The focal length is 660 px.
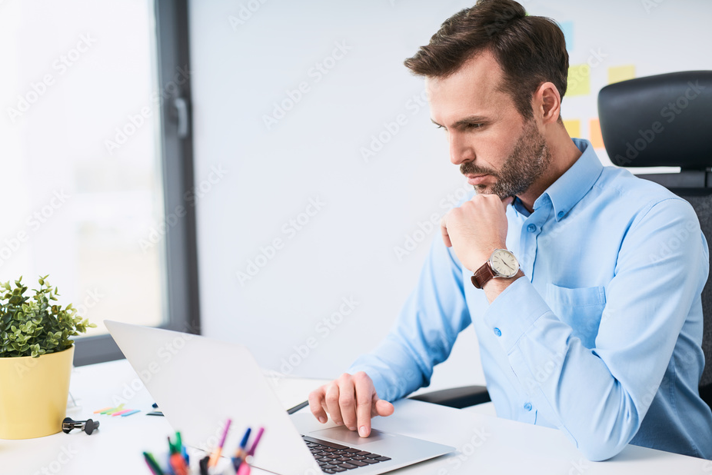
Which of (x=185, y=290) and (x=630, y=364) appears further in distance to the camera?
(x=185, y=290)

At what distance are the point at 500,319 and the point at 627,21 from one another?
1.21 m

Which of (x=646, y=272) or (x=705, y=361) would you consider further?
(x=705, y=361)

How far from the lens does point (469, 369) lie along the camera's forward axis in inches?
86.6

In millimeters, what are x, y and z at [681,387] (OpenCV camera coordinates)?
(562, 260, 1146)

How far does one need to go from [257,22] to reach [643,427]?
199 cm

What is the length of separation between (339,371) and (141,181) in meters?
1.04

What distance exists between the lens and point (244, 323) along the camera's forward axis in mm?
2664

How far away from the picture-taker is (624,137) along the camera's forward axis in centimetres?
129

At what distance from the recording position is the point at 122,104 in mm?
2417

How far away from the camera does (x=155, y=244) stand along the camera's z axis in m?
2.59

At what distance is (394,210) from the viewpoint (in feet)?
7.59

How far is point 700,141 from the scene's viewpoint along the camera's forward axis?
4.03 feet

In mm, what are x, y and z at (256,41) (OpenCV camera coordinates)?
(-381, -751, 2529)

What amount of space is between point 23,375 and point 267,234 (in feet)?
5.36

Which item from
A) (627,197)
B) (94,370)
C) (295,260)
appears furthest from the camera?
(295,260)

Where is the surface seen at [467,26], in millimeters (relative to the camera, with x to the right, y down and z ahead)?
(209, -397, 1249)

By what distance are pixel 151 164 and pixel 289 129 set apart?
0.55m

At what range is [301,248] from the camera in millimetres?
2538

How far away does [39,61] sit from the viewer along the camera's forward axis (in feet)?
7.14

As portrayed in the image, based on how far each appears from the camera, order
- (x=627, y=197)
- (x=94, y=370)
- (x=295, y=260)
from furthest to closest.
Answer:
(x=295, y=260) > (x=94, y=370) > (x=627, y=197)

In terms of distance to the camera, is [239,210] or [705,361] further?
[239,210]

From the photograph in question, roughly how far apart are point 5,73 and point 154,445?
5.35 ft
